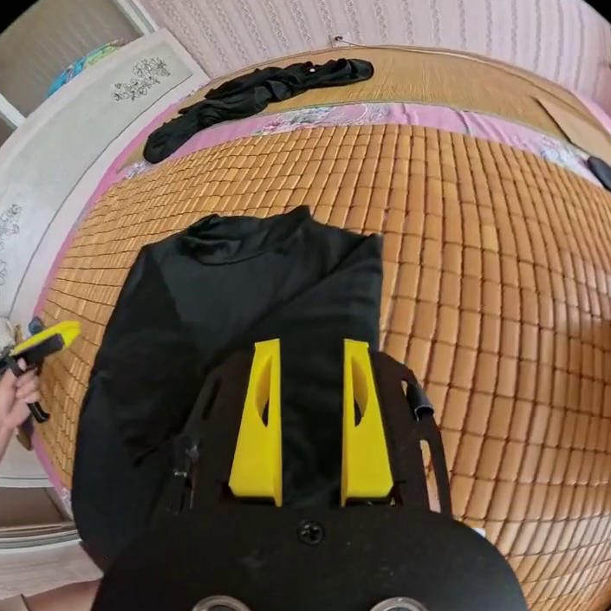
Distance from the spot at pixel <461, 421> to the spot at pixel <211, 321>?
a. 0.321 metres b. 0.607 metres
a. 0.321 metres
Which is farther from the spot the photo was taken from, the spot at pixel <110, 273> or the spot at pixel <461, 421>?
a. the spot at pixel <110, 273> b. the spot at pixel <461, 421>
a. the spot at pixel <110, 273>
Would you say the spot at pixel <384, 266> lies more than 0.2 metres from where the camera is?
a. No b. Yes
b. Yes
